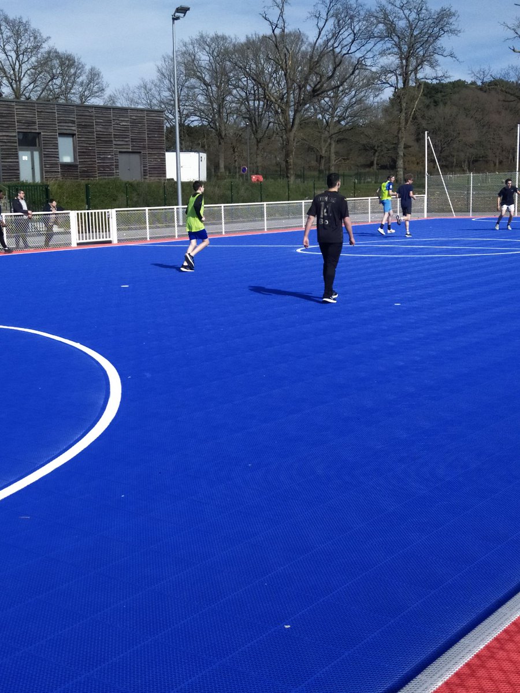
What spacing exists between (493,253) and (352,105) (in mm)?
53250

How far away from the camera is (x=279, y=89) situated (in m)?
61.9

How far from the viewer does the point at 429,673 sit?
3043 mm

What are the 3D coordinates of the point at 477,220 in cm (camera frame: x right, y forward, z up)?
(1016, 3609, 587)

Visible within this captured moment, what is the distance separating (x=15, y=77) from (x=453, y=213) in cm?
3792

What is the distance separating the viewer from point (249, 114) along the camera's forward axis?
7256 cm

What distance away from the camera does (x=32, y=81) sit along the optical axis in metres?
61.7

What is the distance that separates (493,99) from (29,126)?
5252cm

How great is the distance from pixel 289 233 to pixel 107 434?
26070mm

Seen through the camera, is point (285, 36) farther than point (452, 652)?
Yes

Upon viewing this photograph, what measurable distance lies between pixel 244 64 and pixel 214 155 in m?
13.1

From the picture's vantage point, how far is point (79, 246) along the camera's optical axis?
2700cm

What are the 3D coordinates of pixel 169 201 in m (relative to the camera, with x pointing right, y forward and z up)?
(-5.07, 43.09, 8.10)

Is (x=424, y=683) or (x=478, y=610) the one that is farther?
(x=478, y=610)

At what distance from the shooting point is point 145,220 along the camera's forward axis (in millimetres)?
28250

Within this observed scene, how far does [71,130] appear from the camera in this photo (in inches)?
1764

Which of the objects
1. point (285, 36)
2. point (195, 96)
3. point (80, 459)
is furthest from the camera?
point (195, 96)

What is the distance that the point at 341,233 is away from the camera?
12086mm

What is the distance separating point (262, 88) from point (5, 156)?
79.6 feet

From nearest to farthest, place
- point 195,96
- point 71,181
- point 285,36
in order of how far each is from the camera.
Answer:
1. point 71,181
2. point 285,36
3. point 195,96

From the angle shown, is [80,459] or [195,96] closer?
[80,459]

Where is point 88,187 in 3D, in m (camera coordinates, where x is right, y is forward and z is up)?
(-7.92, 35.62, 7.31)

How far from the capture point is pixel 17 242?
25297 mm
